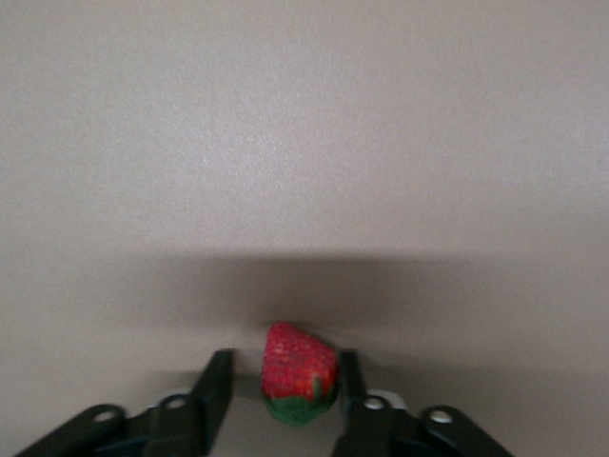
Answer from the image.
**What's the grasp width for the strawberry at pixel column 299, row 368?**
~2.8 cm

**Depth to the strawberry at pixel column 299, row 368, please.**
~13.3 cm

